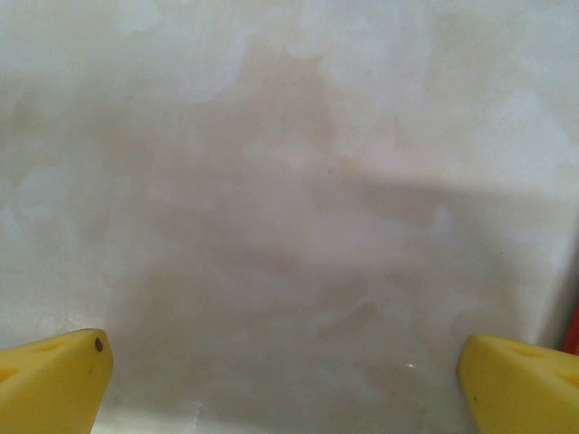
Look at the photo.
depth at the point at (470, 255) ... 91 millimetres
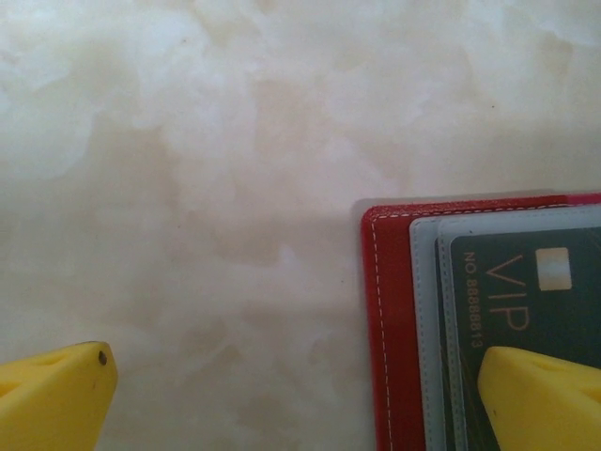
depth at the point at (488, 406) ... 91 millimetres
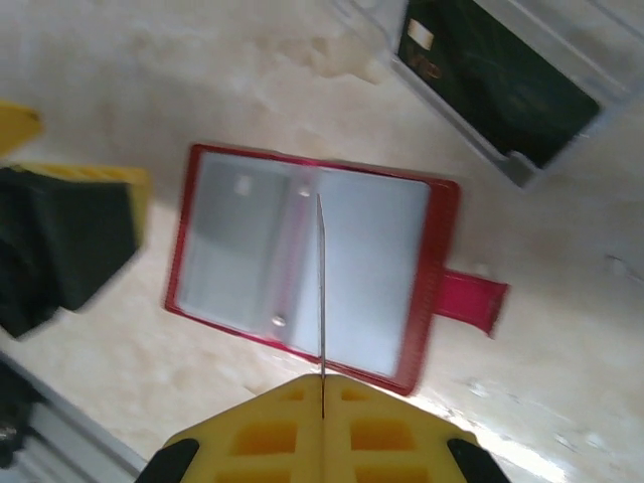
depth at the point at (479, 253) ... 180 millimetres
